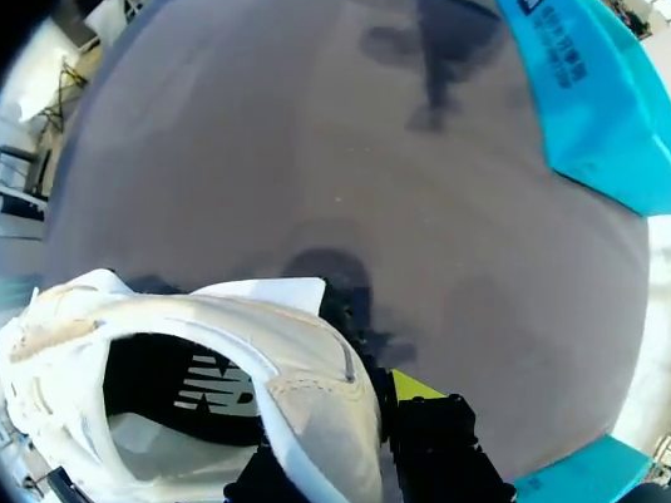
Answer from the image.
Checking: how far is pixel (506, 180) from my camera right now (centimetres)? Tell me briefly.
20.3 centimetres.

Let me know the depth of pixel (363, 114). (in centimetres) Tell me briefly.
Estimated at 20.4 centimetres.

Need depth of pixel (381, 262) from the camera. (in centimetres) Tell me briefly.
19.8 centimetres from the camera.

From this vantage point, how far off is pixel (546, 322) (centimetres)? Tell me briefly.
The depth is 19.7 centimetres.

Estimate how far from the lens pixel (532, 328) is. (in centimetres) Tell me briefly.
The camera is 19.7 centimetres from pixel (532, 328).

